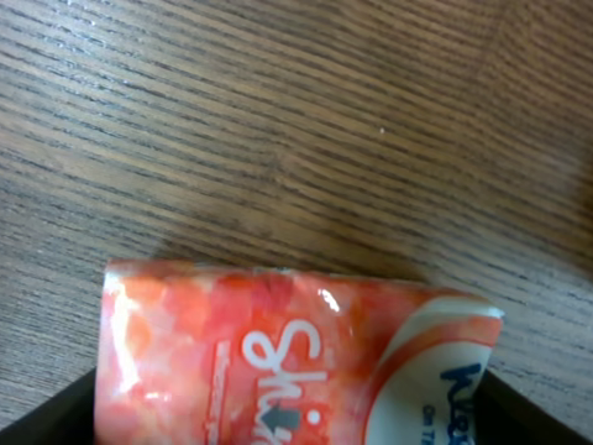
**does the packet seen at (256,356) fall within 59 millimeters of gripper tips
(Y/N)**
Y

